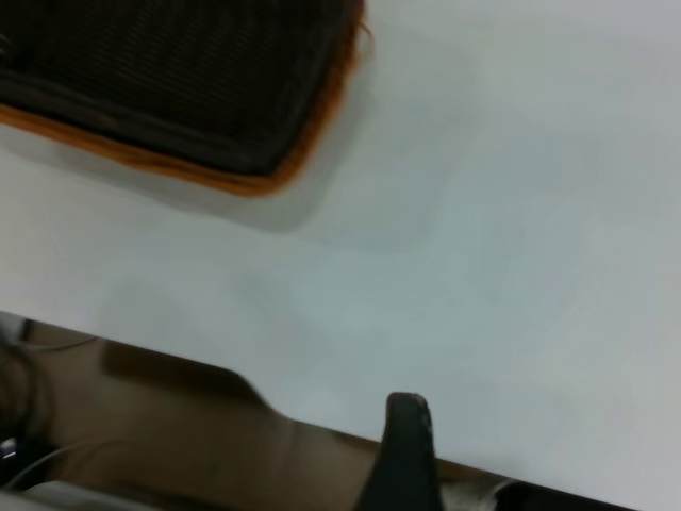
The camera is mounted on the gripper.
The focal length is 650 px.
- Compute the norm of the vector from the black basket at x=160, y=63 to pixel x=85, y=164. In centimeters, please. A rough figure will do.
= 11
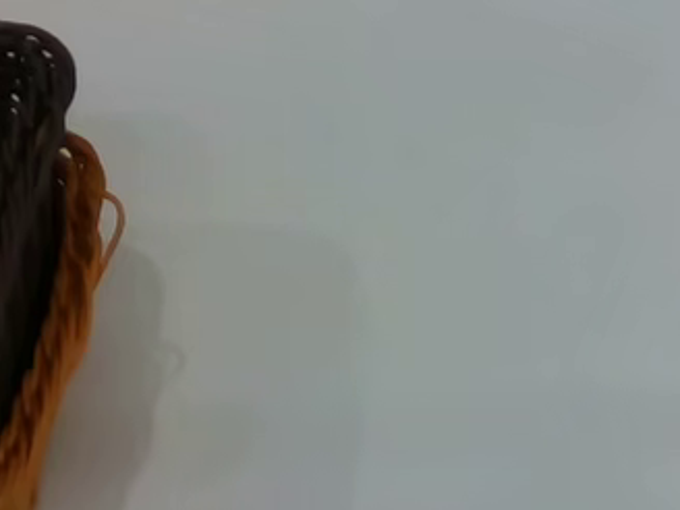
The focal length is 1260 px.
- Compute the norm of the vector from pixel x=233, y=119 to pixel x=177, y=498. In centimeters, please. A rough figure will do.
= 21
